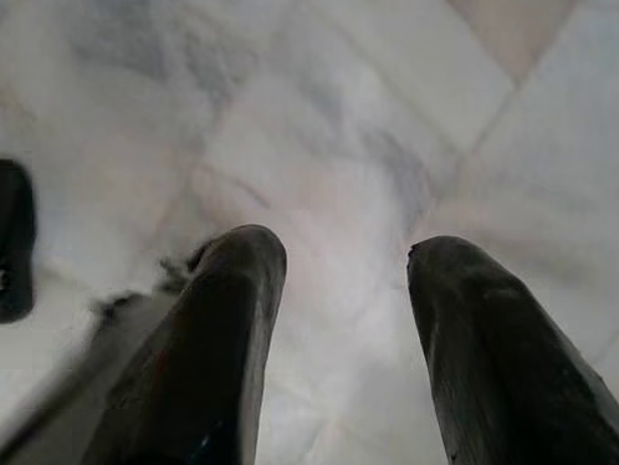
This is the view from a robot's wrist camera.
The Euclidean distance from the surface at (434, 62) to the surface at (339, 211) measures 23.1 centimeters.
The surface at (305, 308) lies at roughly 66.6 centimeters from the camera.
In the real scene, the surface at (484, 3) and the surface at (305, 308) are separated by 46.6 centimeters, point to point.
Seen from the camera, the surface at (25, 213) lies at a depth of 61.9 centimeters.
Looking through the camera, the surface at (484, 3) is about 64.3 centimeters away.
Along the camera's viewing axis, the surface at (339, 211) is 65.7 centimeters out.
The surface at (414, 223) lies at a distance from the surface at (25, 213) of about 49.7 centimeters.
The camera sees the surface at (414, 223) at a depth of 66.5 centimeters.
